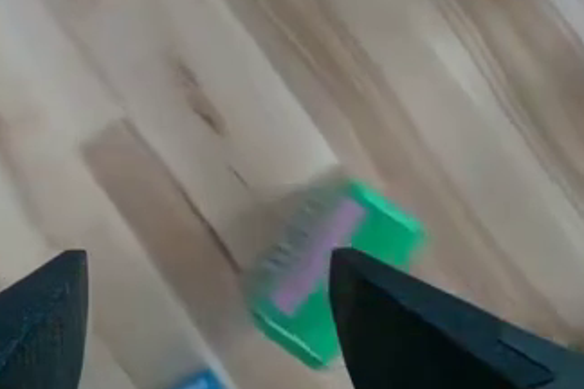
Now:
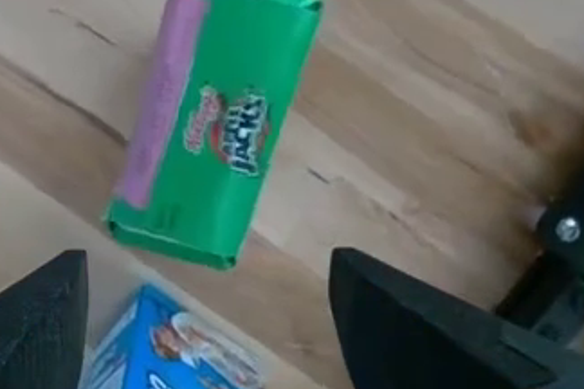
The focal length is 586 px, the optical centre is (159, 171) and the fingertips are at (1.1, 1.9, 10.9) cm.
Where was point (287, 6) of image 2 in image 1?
[405, 227]
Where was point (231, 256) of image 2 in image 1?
[323, 362]
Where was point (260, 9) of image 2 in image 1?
[391, 223]
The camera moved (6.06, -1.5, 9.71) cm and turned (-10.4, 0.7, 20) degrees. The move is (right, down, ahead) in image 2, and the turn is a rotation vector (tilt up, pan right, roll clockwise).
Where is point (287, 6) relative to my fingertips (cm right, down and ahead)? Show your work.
In image 1: (405, 227)
Lens distortion: small
With the camera's turn undone = (405, 227) rotated by (10.4, -0.7, -20) degrees = (386, 35)
Shift in x = 386 − 287 = 99 px
Pixels from centre = 386 − 159 = 227 px
Depth = (focal length × move right − pixels from centre × move ahead) ÷ shift = (586 × 6.06 − 227 × 9.71) ÷ 99 = (3551.16 − 2204.17) ÷ 99 = 1346.99 ÷ 99 = 13.6 cm
Right of the camera = (x − centre x) × depth ÷ focal length = (287 − 159) × 13.6 ÷ 586 = 3.0 cm
Down from the camera = (y − centre y) × depth ÷ focal length = (6 − 171) × 13.6 ÷ 586 = -3.8 cm
Offset = (right, down, depth) − fingertips = (3.0, -3.8, 13.6) − (1.1, 1.9, 10.9) = (1.9, -5.7, 2.7) cm
Between the fingers? no
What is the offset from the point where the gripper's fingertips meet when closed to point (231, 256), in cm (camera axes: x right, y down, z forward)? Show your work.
In image 1: (323, 362)
Lens distortion: small
With the camera's turn undone = (323, 362) rotated by (10.4, -0.7, -20) degrees = (346, 188)
Shift in x = 346 − 231 = 115 px
Pixels from centre = 346 − 159 = 187 px
Depth = (focal length × move right − pixels from centre × move ahead) ÷ shift = (586 × 6.06 − 187 × 9.71) ÷ 115 = (3551.16 − 1815.77) ÷ 115 = 1735.39 ÷ 115 = 15.1 cm
Right of the camera = (x − centre x) × depth ÷ focal length = (231 − 159) × 15.1 ÷ 586 = 1.9 cm
Down from the camera = (y − centre y) × depth ÷ focal length = (256 − 171) × 15.1 ÷ 586 = 2.2 cm
Offset = (right, down, depth) − fingertips = (1.9, 2.2, 15.1) − (1.1, 1.9, 10.9) = (0.8, 0.3, 4.2) cm
Between the fingers? no
